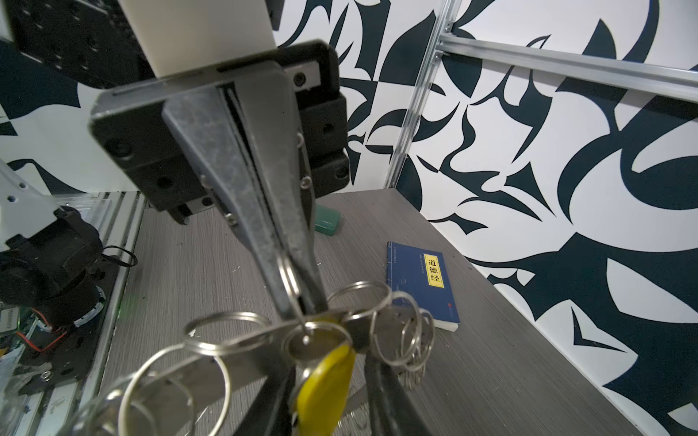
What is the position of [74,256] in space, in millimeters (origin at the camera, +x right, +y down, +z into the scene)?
(-328, 43, 271)

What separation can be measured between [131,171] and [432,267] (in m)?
0.550

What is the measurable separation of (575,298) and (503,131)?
0.343m

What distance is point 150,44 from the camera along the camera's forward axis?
8.7 cm

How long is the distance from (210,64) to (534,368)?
23.32 inches

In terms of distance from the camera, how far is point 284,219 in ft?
0.224

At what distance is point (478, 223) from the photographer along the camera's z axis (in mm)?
640

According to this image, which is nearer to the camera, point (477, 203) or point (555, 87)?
point (555, 87)

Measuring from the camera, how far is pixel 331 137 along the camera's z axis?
0.419ft

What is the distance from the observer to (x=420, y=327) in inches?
3.40

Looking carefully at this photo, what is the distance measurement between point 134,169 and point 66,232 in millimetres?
313

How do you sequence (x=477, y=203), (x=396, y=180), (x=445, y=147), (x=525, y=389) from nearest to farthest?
(x=525, y=389) < (x=477, y=203) < (x=445, y=147) < (x=396, y=180)

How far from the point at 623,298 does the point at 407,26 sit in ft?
2.239

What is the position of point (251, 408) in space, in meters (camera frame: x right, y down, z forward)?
(-0.024, 0.044, 0.059)

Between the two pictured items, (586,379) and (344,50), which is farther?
(344,50)

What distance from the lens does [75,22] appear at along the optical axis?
0.421 ft

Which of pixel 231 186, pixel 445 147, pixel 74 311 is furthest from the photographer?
pixel 445 147

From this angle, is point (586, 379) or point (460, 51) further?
point (460, 51)

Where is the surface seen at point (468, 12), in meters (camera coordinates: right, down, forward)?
(0.285, -0.462, 0.615)

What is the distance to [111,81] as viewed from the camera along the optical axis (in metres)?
0.145

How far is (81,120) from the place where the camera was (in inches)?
17.57

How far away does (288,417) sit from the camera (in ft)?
0.199

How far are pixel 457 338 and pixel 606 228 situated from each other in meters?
0.306
